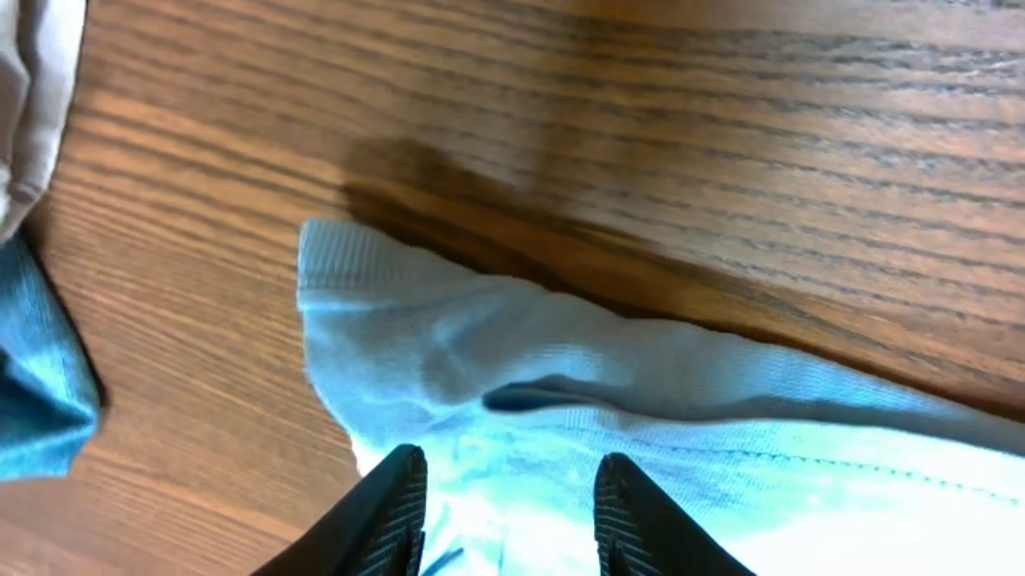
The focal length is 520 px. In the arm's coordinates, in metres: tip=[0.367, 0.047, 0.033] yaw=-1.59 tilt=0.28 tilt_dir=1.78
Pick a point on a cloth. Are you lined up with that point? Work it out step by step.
Cloth: pixel (841, 474)
Going straight down, the gripper lands at: (530, 414)
Error right in the image ≈ 0.063 m
Error up in the image ≈ -0.007 m
Image right, in the arm's axes = (cos(yaw), sin(yaw)) = (cos(-1.59), sin(-1.59)) = (-0.019, -1.000)
Image up, in the arm's axes = (-sin(yaw), cos(yaw)) = (1.000, -0.019)
Move = error right × image right + error up × image up = 0.063 × (-0.019, -1.000) + (-0.007) × (1.000, -0.019) = (-0.008, -0.063) m
Target = tip + move = (0.367, 0.047) + (-0.008, -0.063) = (0.359, -0.016) m
Length of the move = √((-0.008)² + (-0.063)²) = 0.064 m
Lined up (within 0.02 m)? 0.064 ≥ 0.02, so no
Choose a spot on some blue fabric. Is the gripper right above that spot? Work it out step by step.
Blue fabric: pixel (48, 389)
Going straight down, the gripper lands at: (530, 414)
Error right in the image ≈ -0.176 m
Error up in the image ≈ -0.044 m, after correcting for the viewing angle (in raw pixels, the point is above the landing spot)
Image right, in the arm's axes = (cos(yaw), sin(yaw)) = (cos(-1.59), sin(-1.59)) = (-0.019, -1.000)
Image up, in the arm's axes = (-sin(yaw), cos(yaw)) = (1.000, -0.019)
Move = error right × image right + error up × image up = -0.176 × (-0.019, -1.000) + (-0.044) × (1.000, -0.019) = (-0.041, 0.177) m
Target = tip + move = (0.367, 0.047) + (-0.041, 0.177) = (0.326, 0.224) m
Length of the move = √((-0.041)² + 0.177²) = 0.182 m
Lined up (within 0.02 m)? 0.182 ≥ 0.02, so no
